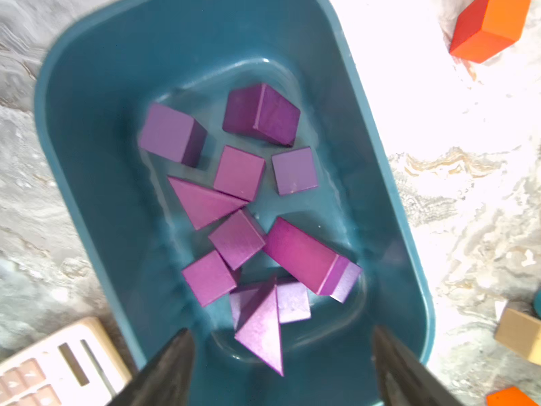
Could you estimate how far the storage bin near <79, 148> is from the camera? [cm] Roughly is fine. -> I'd say 14 centimeters.
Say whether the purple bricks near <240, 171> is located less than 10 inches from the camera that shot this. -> Yes
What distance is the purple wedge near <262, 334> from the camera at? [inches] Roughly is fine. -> 6 inches or so.
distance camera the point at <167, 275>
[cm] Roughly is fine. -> The camera is 17 centimeters from the point at <167, 275>.
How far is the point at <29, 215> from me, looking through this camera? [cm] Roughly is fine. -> Somewhere near 19 centimeters.
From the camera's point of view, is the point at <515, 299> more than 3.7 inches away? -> Yes
